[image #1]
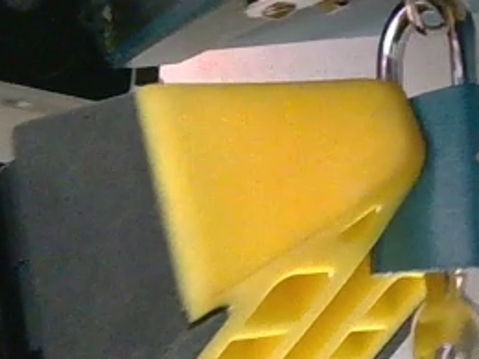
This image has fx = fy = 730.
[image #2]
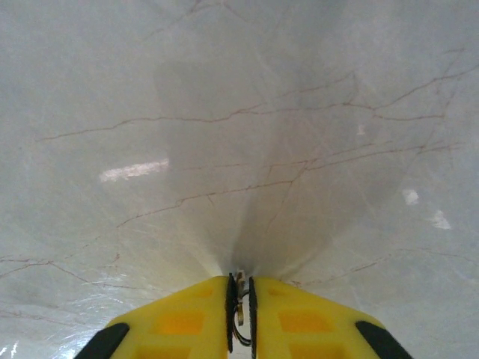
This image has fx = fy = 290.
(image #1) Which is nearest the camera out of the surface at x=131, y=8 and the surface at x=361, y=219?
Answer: surface at x=361, y=219
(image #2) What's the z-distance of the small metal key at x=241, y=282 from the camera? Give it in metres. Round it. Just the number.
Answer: 0.09
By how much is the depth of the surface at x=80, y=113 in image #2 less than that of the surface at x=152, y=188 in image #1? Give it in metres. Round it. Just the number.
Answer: 0.04
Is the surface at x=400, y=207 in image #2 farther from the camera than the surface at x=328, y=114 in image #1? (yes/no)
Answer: no
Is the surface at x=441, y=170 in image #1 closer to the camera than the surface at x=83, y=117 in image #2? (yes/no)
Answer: no
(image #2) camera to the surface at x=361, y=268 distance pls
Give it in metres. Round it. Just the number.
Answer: 0.09
